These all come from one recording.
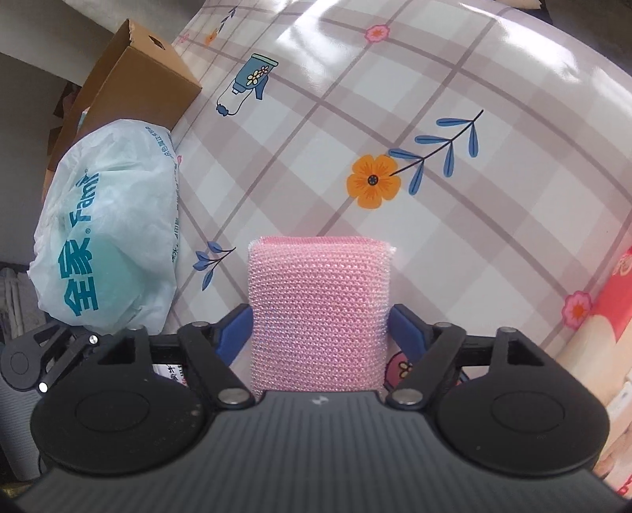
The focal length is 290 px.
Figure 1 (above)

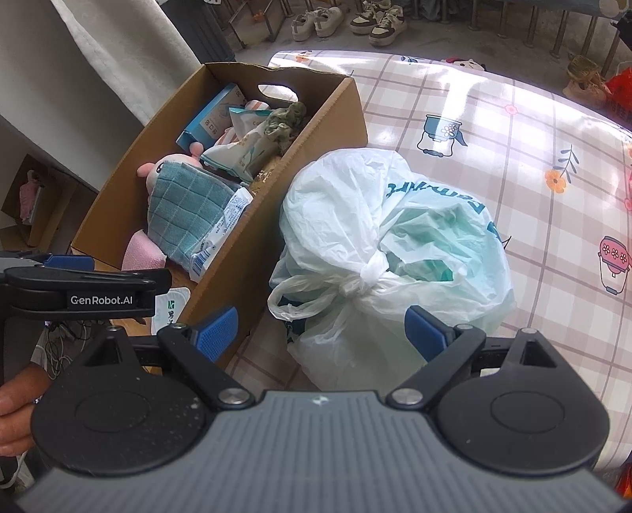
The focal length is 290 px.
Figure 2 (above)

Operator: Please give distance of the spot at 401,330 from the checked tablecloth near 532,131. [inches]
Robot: Around 15.0 in.
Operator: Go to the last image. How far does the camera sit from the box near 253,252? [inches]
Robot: Around 11.9 in.
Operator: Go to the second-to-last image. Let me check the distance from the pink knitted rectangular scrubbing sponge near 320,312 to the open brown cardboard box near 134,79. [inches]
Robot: Around 12.6 in.
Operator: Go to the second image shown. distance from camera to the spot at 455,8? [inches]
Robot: Around 39.0 in.
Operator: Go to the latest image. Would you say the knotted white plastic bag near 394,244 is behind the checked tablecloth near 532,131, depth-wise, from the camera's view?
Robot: No.
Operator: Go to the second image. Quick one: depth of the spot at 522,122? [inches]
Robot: Around 13.8 in.
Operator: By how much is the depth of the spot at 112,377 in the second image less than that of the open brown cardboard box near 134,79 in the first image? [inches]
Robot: 7.5 in.
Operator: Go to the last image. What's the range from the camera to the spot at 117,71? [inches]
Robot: Around 21.5 in.
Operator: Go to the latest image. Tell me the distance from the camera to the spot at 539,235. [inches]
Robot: Around 11.7 in.
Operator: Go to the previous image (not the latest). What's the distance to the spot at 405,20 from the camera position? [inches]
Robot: Around 7.1 in.
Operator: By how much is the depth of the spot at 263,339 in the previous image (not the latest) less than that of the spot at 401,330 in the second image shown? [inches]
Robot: 2.2 in.
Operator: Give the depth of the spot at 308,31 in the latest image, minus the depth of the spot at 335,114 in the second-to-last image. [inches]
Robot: 40.0 in.
